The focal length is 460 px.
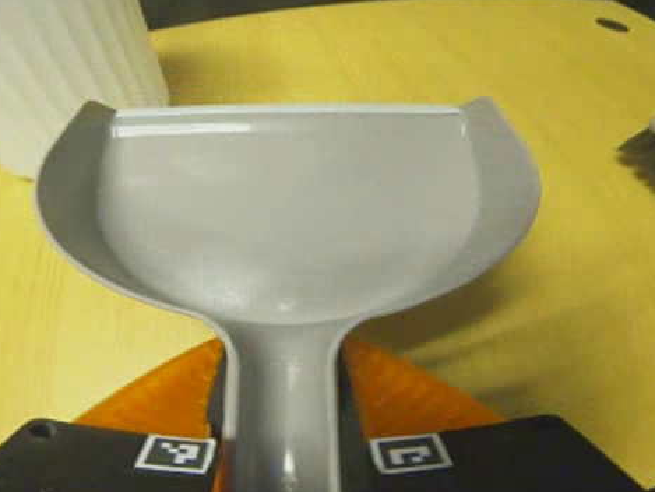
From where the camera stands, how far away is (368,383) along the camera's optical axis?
0.373 ft

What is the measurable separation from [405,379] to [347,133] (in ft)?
0.407

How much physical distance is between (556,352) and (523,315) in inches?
1.17

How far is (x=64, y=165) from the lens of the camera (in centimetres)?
15.5

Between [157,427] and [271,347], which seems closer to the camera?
[157,427]

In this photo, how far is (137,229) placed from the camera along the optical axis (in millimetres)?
167

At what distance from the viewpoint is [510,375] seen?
0.193 m

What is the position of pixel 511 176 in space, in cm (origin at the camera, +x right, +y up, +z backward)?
(7.3, 2.8, -16.3)

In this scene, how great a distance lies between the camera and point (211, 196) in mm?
176

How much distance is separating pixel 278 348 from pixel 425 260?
70mm

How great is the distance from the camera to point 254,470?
0.334 feet

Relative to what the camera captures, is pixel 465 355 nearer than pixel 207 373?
No

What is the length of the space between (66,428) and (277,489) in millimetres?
55

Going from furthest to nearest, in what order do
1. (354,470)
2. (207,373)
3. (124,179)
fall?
(124,179) > (207,373) > (354,470)

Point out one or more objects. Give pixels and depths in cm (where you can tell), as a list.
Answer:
- dustpan [286,210]: 17.6 cm
- white ribbed garbage bin [20,28]

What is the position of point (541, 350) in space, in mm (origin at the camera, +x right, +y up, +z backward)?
(106, -62, -200)

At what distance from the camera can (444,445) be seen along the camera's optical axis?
0.079m

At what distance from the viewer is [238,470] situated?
100 mm
